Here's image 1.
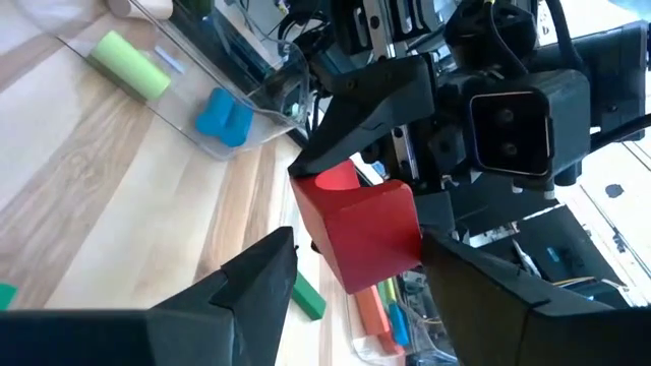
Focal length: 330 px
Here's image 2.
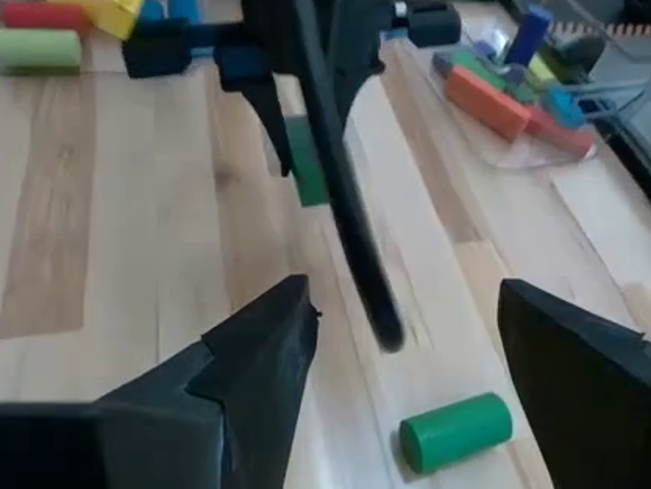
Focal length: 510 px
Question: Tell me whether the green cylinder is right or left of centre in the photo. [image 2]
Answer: right

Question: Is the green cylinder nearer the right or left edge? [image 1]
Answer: left

